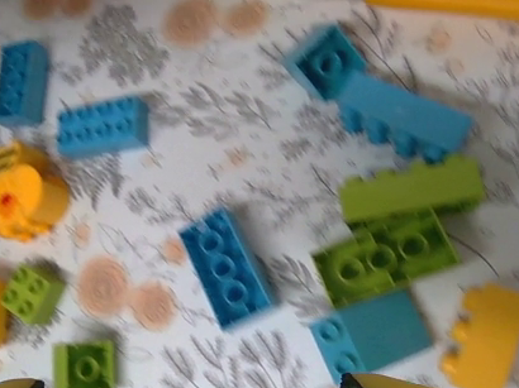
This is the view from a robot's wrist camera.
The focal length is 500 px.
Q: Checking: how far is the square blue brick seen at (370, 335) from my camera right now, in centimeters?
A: 23.0cm
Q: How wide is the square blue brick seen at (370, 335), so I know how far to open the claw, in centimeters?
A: 3.0cm
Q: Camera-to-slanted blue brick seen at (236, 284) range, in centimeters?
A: 27.6cm
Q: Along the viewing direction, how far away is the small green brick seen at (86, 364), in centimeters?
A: 30.2cm
